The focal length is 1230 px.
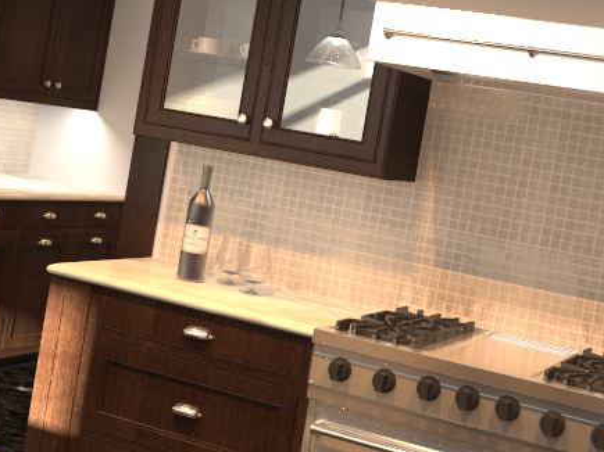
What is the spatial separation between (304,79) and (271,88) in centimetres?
11

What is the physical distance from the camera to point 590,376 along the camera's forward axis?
11.0ft

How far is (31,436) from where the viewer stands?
12.7ft

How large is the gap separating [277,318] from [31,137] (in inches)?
152

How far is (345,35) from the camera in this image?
3.76 metres

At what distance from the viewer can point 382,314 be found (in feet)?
12.3

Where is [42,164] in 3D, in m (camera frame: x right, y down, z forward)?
(-1.48, -0.35, 6.99)

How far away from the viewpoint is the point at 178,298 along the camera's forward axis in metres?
3.63

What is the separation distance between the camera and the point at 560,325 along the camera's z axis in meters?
3.80

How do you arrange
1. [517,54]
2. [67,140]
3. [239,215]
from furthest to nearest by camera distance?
[67,140]
[239,215]
[517,54]

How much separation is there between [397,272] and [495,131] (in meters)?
0.56

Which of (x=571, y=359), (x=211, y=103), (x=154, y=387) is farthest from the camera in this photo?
(x=211, y=103)

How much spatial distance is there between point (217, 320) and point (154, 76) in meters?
0.91

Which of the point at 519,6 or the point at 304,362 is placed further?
the point at 304,362

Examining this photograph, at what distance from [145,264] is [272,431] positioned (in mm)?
885

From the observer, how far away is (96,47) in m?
6.72

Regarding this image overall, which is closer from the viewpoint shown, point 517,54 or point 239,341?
point 517,54

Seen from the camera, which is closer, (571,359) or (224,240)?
(571,359)

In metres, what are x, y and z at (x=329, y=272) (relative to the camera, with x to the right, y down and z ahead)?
(0.09, 0.15, 4.11)

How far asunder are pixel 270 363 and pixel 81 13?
354 cm

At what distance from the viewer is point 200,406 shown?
364 cm

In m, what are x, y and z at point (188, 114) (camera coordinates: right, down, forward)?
(-0.37, -0.37, 3.99)

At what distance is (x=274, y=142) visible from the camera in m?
3.86
